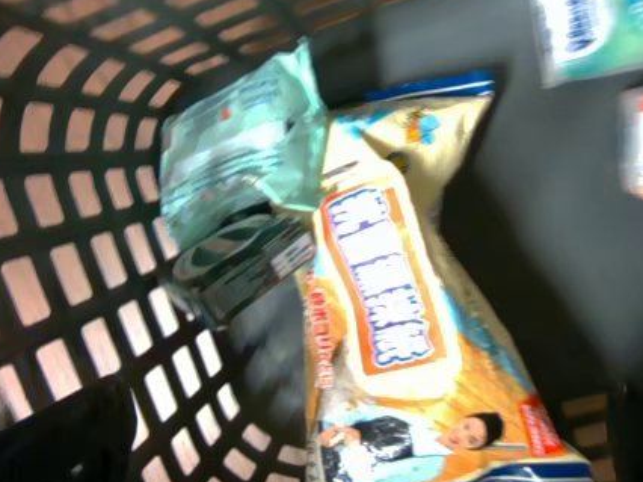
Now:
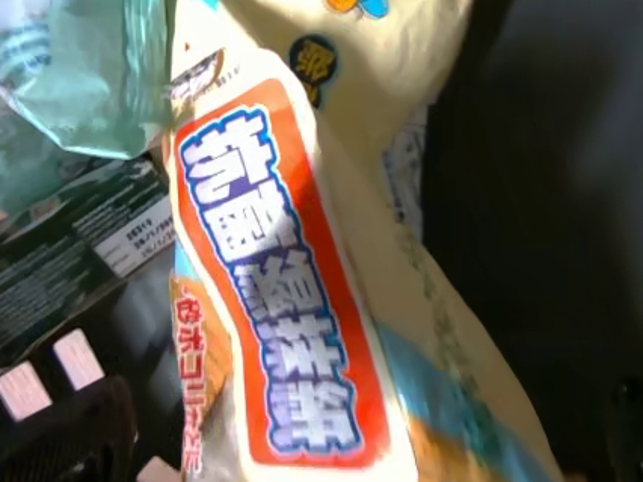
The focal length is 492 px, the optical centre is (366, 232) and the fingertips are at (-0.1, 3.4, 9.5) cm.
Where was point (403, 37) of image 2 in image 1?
[440, 153]
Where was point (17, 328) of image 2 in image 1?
[232, 304]
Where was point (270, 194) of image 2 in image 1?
[382, 228]
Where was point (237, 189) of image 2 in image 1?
[362, 226]
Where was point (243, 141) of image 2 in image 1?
[367, 202]
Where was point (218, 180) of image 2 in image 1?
[350, 222]
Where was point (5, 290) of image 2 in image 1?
[230, 282]
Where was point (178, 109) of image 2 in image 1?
[327, 187]
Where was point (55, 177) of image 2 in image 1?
[210, 226]
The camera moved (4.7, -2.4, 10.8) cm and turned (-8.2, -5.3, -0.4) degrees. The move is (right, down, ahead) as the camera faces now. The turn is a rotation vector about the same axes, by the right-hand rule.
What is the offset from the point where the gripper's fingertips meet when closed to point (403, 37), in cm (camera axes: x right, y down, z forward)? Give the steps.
In image 1: (440, 153)
Lens distortion: small
Without the rotation = (440, 153) rotated by (8.2, 5.3, 0.4) degrees = (492, 77)
Shift in x = 492 - 403 = 89 px
Pixels from centre = 492 - 366 = 126 px
Depth = (focal length * move right - pixels from centre * move ahead) / shift = (492 * 4.7 - 126 * 10.8) / 89 = (2312.4 - 1360.8) / 89 = 951.6 / 89 = 10.7 cm
Right of the camera = (x - centre x) * depth / focal length = (403 - 366) * 10.7 / 492 = 0.8 cm
Down from the camera = (y - centre y) * depth / focal length = (37 - 232) * 10.7 / 492 = -4.2 cm
From the fingertips = (right, down, depth) - fingertips = (0.8, -4.2, 10.7) - (-0.1, 3.4, 9.5) = (0.9, -7.6, 1.2) cm
Would closing now pinch that exact spot? no
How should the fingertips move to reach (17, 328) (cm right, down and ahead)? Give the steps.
In image 1: (232, 304)
Lens distortion: small
Without the rotation = (232, 304) rotated by (8.2, 5.3, 0.4) degrees = (281, 232)
Shift in x = 281 - 17 = 264 px
Pixels from centre = 281 - 366 = -85 px
Depth = (focal length * move right - pixels from centre * move ahead) / shift = (492 * 4.7 - (-85) * 10.8) / 264 = (2312.4 - (-918)) / 264 = 3230.4 / 264 = 12.2 cm
Right of the camera = (x - centre x) * depth / focal length = (17 - 366) * 12.2 / 492 = -8.7 cm
Down from the camera = (y - centre y) * depth / focal length = (328 - 232) * 12.2 / 492 = 2.4 cm
From the fingertips = (right, down, depth) - fingertips = (-8.7, 2.4, 12.2) - (-0.1, 3.4, 9.5) = (-8.6, -1.0, 2.7) cm
Would closing now pinch that exact spot? no
